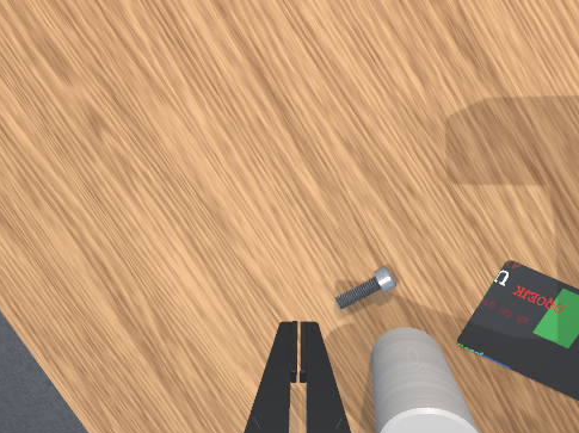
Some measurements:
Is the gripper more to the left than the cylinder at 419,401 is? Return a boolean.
True
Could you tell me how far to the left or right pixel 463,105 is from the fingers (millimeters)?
79 millimeters right, roughly.
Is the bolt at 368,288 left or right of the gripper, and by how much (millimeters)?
Close to 37 millimeters right.
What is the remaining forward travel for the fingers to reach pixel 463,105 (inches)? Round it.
3 inches.
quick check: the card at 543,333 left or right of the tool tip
Right for the card at 543,333.
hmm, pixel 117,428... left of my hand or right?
Easy: left.
